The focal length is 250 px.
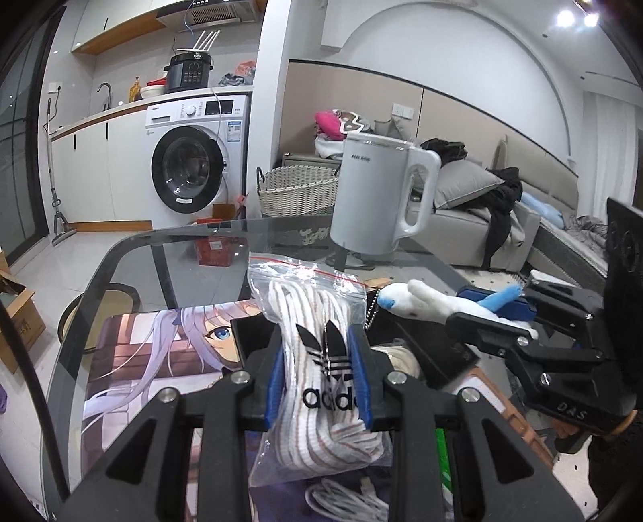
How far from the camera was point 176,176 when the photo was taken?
1196 mm

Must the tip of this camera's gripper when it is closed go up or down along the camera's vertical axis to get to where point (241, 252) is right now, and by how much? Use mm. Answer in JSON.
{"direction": "up", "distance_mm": 62}

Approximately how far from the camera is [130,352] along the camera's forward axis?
8.15 inches

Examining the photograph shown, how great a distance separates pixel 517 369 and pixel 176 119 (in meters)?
1.510

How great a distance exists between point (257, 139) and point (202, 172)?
1.261 ft

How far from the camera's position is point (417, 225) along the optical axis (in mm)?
443

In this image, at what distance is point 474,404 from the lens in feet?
0.198

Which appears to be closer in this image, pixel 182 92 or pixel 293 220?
pixel 293 220

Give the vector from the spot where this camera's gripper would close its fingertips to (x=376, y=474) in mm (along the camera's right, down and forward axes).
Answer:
(47, 135, 14)

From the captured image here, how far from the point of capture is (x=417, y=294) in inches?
5.54

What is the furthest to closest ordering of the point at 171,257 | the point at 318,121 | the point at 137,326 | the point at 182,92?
the point at 318,121 → the point at 182,92 → the point at 171,257 → the point at 137,326

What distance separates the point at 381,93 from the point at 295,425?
2020mm

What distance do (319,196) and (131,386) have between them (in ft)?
3.326

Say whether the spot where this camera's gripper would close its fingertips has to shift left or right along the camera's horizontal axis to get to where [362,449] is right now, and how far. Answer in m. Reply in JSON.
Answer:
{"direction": "right", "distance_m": 0.018}

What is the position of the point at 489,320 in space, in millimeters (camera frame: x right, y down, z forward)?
(98, 31, 117)

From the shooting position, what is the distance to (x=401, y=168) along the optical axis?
0.400m

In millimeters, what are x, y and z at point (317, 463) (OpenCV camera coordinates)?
(-1, 84, 81)

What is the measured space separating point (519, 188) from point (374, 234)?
5.838 feet

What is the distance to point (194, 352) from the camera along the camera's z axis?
23.2cm

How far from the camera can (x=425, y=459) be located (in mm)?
44

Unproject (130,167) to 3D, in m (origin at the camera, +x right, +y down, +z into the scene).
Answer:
(-1.219, -0.638, 1.136)

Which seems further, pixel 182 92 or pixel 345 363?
pixel 182 92

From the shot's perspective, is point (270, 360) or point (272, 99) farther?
point (272, 99)

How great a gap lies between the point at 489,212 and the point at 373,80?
49.57 inches

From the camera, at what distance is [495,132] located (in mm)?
1607

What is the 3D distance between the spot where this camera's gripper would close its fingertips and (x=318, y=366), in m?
0.025

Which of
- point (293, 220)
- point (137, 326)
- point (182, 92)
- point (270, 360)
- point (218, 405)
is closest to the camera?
point (218, 405)
